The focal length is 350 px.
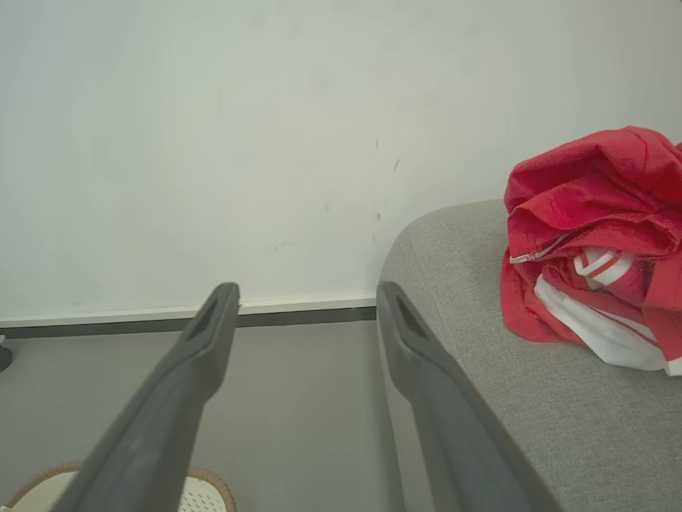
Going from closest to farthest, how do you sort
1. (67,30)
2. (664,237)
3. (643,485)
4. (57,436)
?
(643,485), (664,237), (67,30), (57,436)

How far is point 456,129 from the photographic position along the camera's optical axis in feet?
1.798

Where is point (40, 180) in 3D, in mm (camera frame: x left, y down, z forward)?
(530, -136, 576)

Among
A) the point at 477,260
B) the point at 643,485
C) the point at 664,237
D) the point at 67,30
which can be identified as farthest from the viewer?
the point at 67,30

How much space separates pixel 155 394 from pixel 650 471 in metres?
0.252

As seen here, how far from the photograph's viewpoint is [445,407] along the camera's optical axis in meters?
0.069

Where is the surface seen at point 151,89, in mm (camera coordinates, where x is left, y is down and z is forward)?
(282, -249, 510)

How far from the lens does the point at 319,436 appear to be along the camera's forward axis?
553 millimetres

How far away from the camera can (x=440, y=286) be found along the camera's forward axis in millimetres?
350

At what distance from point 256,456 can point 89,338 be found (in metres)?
0.524

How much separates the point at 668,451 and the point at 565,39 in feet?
1.693

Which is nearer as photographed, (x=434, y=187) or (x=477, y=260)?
(x=477, y=260)

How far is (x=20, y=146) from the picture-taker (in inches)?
21.45

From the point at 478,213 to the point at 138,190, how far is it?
21.54 inches

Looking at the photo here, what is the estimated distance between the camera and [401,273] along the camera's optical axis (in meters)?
0.422

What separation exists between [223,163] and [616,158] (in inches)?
20.22

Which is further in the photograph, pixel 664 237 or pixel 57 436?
pixel 57 436

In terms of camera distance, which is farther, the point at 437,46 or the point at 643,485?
the point at 437,46

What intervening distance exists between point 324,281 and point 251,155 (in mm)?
275

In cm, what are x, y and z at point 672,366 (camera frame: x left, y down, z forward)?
(-18.7, 6.2, 19.1)

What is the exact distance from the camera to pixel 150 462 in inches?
2.24

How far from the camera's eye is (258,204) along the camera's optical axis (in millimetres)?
606

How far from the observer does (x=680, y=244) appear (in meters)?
0.210
